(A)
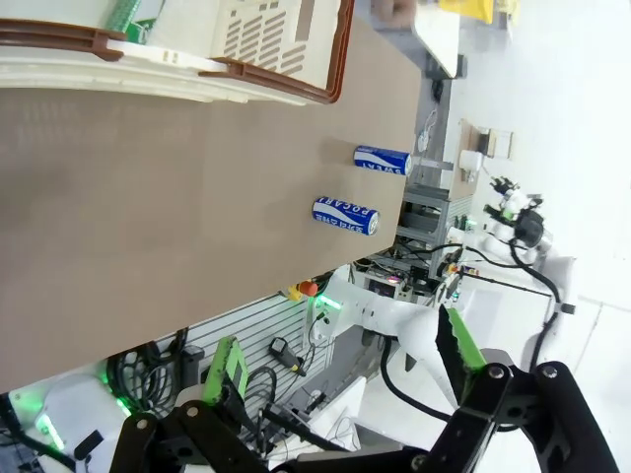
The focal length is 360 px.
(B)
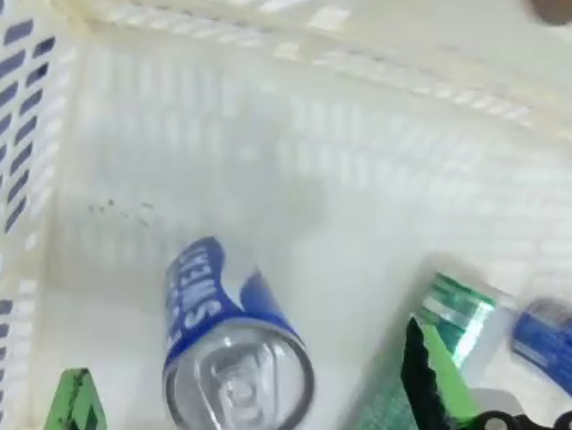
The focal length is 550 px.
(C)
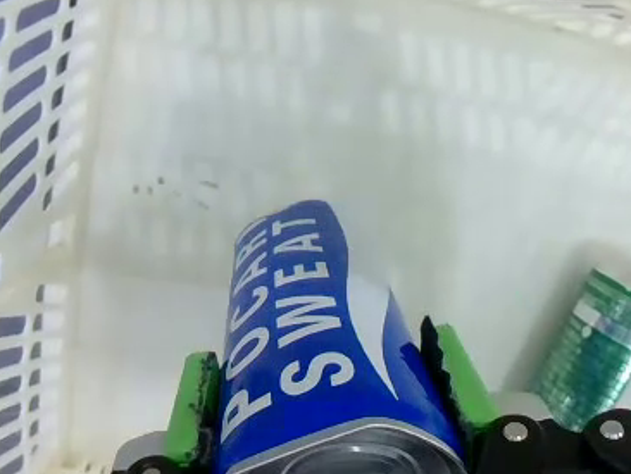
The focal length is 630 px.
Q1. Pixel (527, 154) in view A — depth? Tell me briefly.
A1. Close to 3.801 meters.

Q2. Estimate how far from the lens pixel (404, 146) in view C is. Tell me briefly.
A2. Pixel (404, 146) in view C sits about 0.250 meters away.

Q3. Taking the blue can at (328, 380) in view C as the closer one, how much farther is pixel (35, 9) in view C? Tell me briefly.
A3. It's 0.053 meters farther away.

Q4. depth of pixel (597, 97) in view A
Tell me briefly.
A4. I'd estimate 3.103 meters.

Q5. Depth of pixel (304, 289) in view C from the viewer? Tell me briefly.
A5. About 0.146 meters from the camera.

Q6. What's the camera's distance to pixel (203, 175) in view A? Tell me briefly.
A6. Its depth is about 0.477 meters.

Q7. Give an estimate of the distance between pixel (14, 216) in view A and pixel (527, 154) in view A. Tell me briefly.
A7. 4.689 meters or so.

